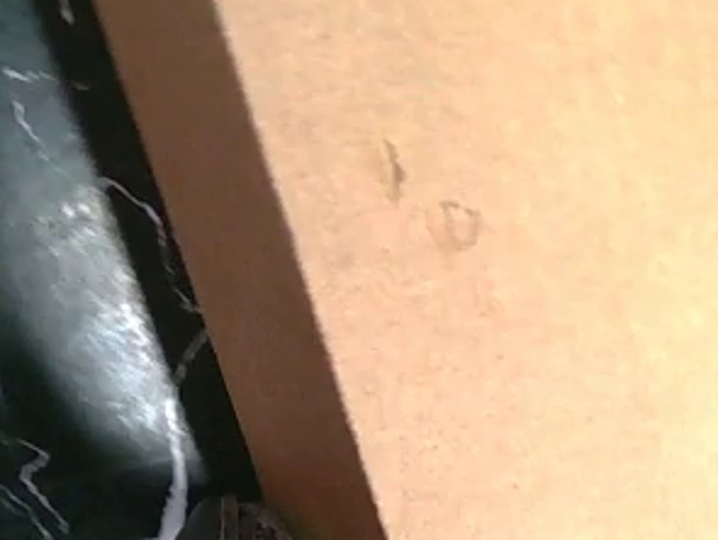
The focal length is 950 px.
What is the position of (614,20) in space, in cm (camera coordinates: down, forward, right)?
(-2.9, 11.9, 2.9)

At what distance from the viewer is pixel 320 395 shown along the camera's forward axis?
11.0 centimetres

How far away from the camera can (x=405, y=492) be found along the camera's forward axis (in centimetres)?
10.6

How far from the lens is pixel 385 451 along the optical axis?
4.16 inches

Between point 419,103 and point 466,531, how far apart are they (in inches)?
1.91

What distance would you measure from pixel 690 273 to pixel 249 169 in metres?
0.058

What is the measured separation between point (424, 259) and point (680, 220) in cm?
3.6

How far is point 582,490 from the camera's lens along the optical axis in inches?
4.60

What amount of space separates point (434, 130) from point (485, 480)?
0.040 metres

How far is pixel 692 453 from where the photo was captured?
12.5 cm

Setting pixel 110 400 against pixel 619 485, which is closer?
pixel 619 485

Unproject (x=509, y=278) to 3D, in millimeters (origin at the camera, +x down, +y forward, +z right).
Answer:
(1, 113, 17)

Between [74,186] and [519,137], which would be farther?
[74,186]

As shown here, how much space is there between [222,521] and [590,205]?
62mm

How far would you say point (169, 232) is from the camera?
5.64 inches

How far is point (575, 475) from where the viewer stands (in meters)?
0.116

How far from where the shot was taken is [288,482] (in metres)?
0.132

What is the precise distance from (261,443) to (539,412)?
0.043 meters

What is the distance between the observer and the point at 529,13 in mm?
114

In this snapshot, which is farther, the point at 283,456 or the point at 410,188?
the point at 283,456

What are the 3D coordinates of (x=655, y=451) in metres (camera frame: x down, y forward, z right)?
(0.023, 0.122, 0.037)
